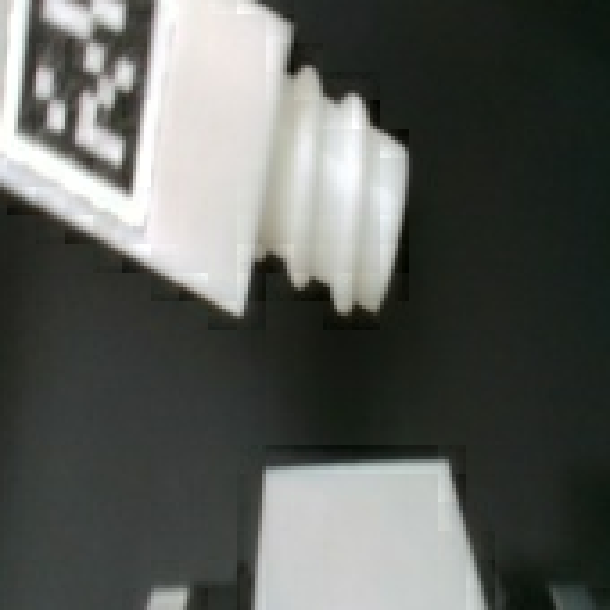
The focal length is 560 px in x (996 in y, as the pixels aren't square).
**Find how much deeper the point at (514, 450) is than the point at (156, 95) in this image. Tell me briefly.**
Close to 4.0 centimeters.

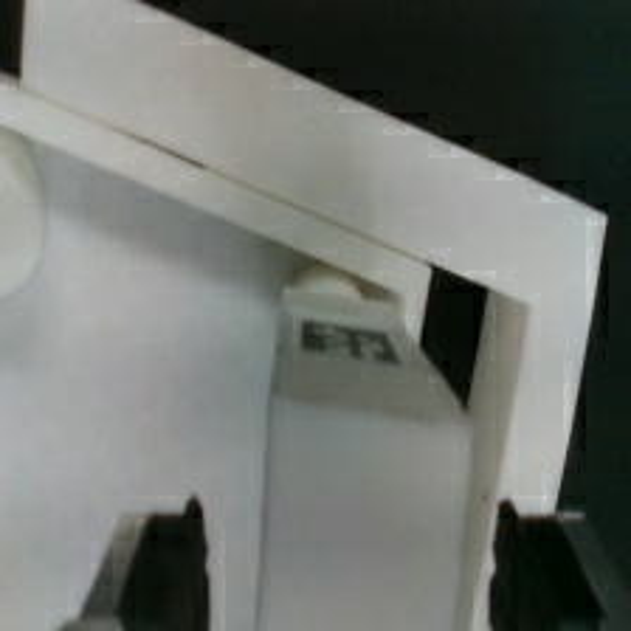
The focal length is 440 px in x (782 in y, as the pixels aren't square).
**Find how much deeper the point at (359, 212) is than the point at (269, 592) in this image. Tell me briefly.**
Close to 6.2 centimeters.

